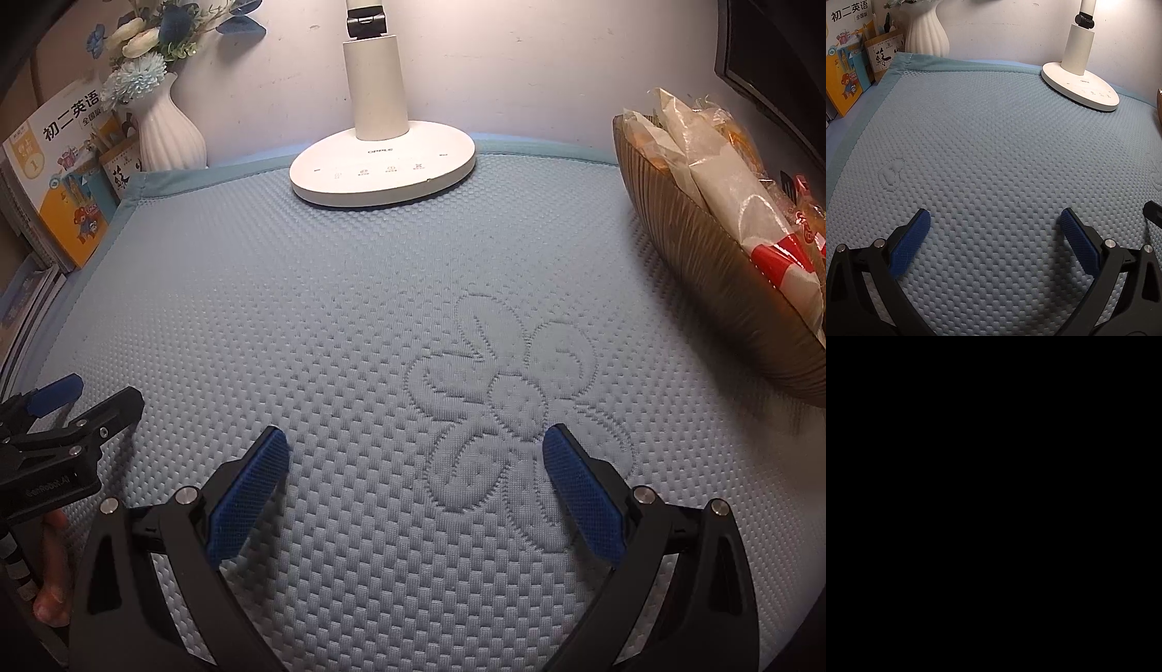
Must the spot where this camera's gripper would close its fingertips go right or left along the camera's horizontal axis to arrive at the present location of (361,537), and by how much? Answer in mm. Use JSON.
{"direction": "left", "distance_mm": 19}

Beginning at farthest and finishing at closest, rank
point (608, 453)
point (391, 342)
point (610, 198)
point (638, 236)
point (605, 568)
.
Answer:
point (610, 198), point (638, 236), point (391, 342), point (608, 453), point (605, 568)

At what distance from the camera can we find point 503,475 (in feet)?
0.334

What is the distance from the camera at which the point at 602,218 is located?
182 mm

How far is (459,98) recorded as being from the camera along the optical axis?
10.53 inches

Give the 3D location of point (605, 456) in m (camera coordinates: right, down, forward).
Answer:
(0.074, 0.045, 0.100)

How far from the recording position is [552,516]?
91 mm

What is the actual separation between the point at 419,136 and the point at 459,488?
26.7 cm

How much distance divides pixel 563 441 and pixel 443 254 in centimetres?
11.5

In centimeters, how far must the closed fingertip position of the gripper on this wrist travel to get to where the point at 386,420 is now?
1.7

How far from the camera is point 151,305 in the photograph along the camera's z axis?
0.173 meters

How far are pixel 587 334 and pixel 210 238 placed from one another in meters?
0.266

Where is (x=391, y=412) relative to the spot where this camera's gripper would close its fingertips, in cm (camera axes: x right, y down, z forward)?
(-0.9, -0.8, -1.0)

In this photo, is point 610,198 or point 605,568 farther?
point 610,198

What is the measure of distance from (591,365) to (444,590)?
10.7 centimetres

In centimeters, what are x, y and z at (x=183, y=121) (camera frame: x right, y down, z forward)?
(-29.2, -27.6, 25.2)

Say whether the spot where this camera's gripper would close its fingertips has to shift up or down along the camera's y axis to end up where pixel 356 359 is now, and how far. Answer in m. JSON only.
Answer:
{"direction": "up", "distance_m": 0.028}

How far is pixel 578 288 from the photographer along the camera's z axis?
14.7cm

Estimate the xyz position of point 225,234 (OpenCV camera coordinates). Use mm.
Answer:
(-147, -81, 208)

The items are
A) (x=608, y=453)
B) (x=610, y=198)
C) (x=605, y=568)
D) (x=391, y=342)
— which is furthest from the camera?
(x=610, y=198)

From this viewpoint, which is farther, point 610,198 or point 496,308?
point 610,198

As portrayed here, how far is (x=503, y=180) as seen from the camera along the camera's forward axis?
8.42 inches

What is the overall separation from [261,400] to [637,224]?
0.259 m

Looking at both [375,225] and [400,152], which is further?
[400,152]

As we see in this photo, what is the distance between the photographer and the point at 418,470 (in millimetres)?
106

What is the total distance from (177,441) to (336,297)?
10.9cm

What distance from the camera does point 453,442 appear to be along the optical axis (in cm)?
11.1
